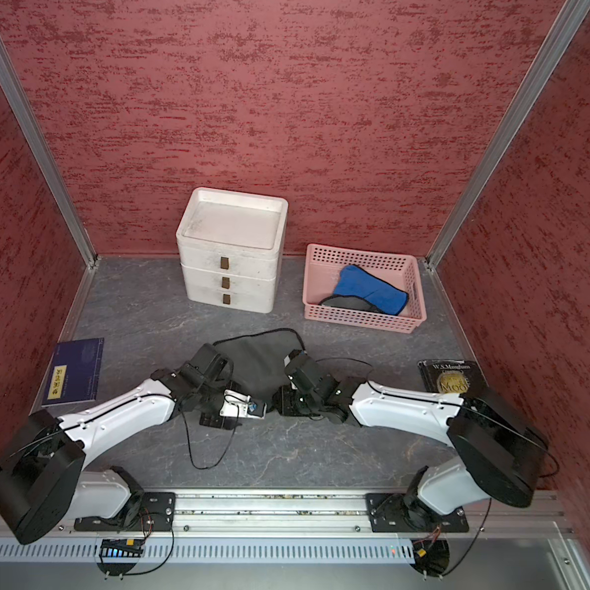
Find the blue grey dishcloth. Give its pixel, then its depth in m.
(356, 288), 1.141 m
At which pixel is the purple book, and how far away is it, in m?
(75, 378), 0.938 m
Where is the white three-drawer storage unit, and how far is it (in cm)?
(231, 242), 92.7 cm
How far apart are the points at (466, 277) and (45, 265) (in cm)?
124.5
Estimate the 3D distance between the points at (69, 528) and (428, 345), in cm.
99.2
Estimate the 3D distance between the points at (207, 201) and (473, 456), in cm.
84.9
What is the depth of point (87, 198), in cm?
109.0
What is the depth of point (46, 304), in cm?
101.1
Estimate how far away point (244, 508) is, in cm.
76.9
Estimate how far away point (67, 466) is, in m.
0.413
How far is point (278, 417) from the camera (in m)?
0.886
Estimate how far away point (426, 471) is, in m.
0.673
